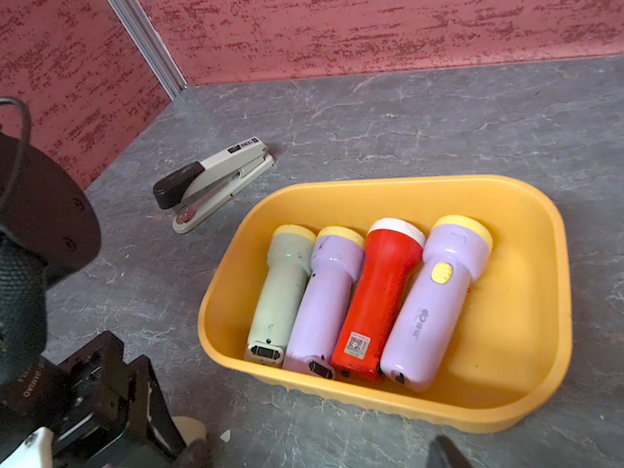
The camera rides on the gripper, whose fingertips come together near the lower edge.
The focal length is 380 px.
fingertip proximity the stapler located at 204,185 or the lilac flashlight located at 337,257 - the lilac flashlight
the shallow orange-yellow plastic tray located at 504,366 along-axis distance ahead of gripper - 132 millimeters
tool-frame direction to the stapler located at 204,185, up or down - down
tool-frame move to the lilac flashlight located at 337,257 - 17 millimeters right, 53 millimeters down, 207 millimeters forward
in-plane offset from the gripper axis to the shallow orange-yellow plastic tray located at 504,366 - 127 millimeters right, 90 millimeters down
